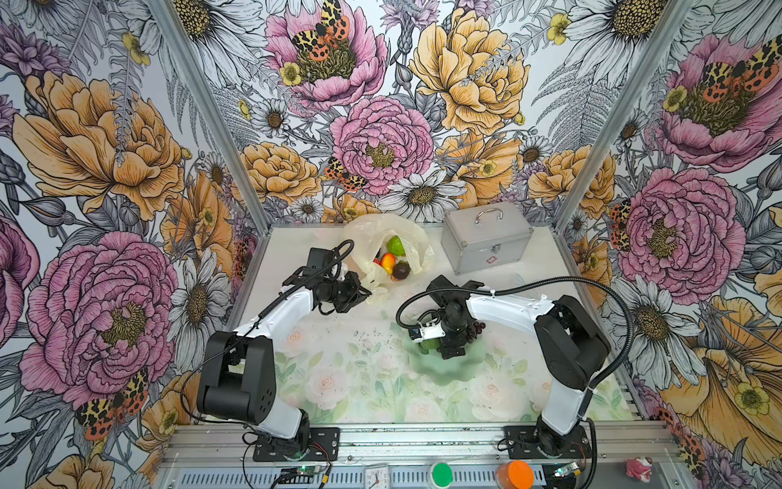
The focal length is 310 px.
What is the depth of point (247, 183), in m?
1.109
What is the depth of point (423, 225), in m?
1.300
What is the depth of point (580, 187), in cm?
112.6
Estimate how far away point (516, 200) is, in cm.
121.4
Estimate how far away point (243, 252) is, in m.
1.136
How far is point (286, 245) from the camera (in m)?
1.187
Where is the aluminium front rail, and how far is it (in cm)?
(376, 445), 76.4 cm
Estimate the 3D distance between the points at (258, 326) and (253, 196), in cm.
79.4
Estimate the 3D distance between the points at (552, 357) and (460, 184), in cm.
76.8
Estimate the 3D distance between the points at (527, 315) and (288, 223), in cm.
105.1
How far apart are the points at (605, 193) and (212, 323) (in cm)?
131.3
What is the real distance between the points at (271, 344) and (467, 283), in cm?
43.8
